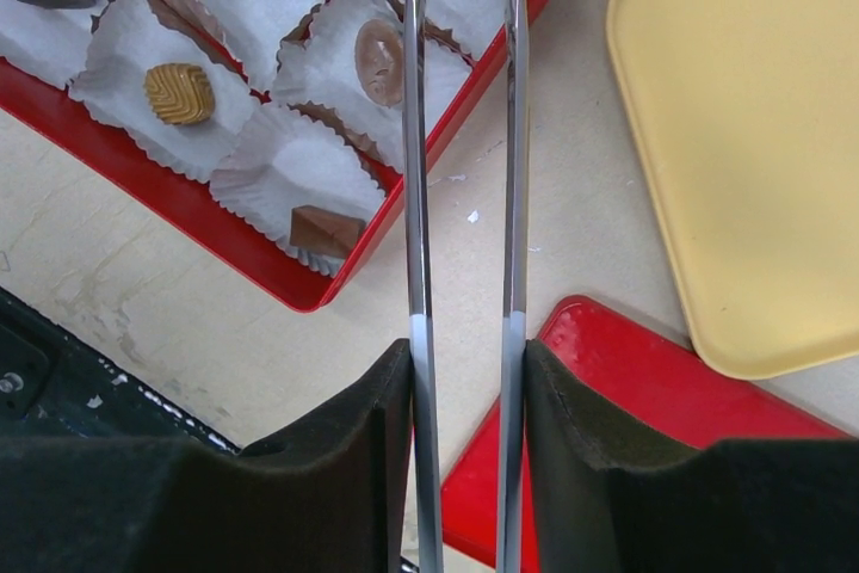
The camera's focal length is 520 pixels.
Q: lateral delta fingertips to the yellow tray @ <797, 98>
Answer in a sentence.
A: The off-center distance of the yellow tray from the gripper centerline is 15.0 cm to the right.
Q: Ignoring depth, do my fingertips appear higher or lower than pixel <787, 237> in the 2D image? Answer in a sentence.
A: The fingertips are lower in the 2D image.
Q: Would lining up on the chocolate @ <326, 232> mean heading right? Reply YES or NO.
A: NO
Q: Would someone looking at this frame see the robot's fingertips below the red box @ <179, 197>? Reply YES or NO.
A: YES.
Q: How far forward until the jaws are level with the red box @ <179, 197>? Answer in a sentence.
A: Along the tool axis, the red box @ <179, 197> sits beyond the tool tip by 10.8 cm.
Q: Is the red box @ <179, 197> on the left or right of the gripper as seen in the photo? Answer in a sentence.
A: Compared with the jaws, the red box @ <179, 197> is off to the left.
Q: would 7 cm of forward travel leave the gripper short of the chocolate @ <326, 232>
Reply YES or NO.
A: YES
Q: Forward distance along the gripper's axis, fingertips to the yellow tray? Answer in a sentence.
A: In the gripper's forward direction, the gap from the tips to the yellow tray measures 13.6 cm.
